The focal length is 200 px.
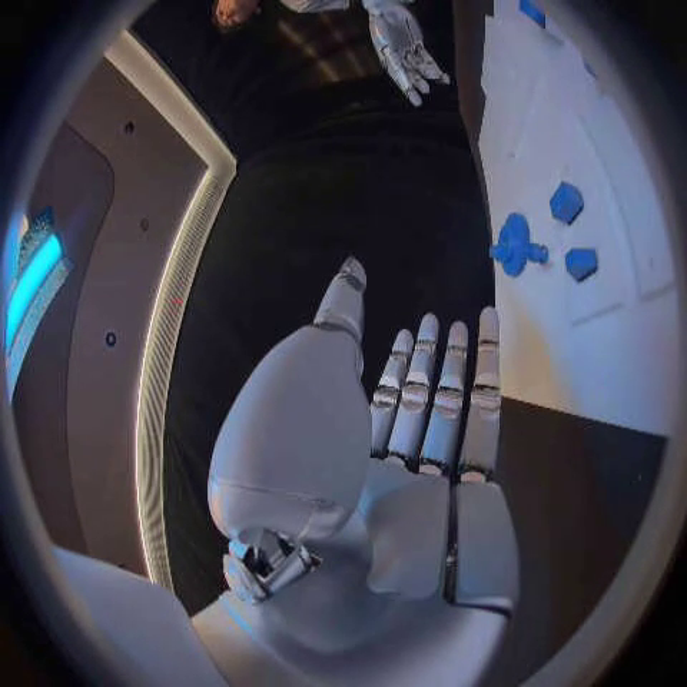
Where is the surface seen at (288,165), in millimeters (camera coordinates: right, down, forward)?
(-354, -883, 982)

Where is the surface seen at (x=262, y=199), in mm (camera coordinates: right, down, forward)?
(-514, -714, 1016)

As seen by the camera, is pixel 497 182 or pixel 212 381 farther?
pixel 212 381

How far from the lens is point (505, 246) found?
0.172m

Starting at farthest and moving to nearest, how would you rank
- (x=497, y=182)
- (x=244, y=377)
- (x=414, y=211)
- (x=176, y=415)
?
1. (x=176, y=415)
2. (x=244, y=377)
3. (x=414, y=211)
4. (x=497, y=182)

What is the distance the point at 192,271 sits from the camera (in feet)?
4.120

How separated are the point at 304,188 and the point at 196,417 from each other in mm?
1259

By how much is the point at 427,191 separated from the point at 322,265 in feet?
1.601

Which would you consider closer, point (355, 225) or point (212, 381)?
point (355, 225)

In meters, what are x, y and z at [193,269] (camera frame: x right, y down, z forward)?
(-1.242, -0.483, 1.262)

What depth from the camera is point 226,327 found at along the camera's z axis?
954 mm

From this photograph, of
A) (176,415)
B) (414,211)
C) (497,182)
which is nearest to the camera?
(497,182)

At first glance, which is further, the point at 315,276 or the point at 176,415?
the point at 176,415

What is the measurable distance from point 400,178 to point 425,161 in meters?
0.142

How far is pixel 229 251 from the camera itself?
1066mm

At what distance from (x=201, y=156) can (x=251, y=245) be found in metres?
1.142

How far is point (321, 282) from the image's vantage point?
752mm

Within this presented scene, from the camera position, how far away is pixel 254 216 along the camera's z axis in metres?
1.019

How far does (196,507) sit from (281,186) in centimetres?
174.4

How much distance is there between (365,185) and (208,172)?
1.516 m

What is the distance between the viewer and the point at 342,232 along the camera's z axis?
745mm

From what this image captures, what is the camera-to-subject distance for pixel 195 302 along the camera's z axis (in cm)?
115.8

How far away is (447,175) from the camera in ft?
2.015
